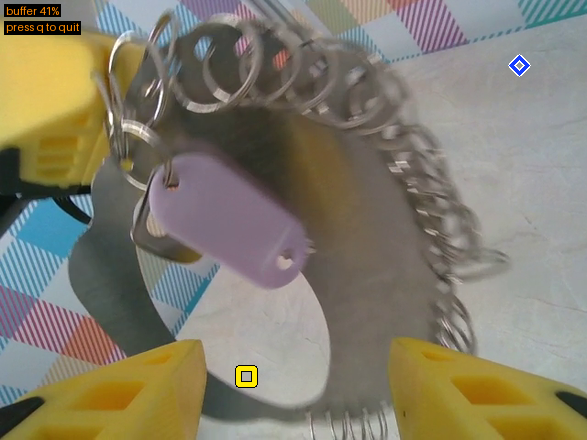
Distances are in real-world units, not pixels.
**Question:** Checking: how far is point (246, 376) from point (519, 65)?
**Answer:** About 53.0 cm.

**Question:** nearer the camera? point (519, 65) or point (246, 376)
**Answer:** Point (519, 65).

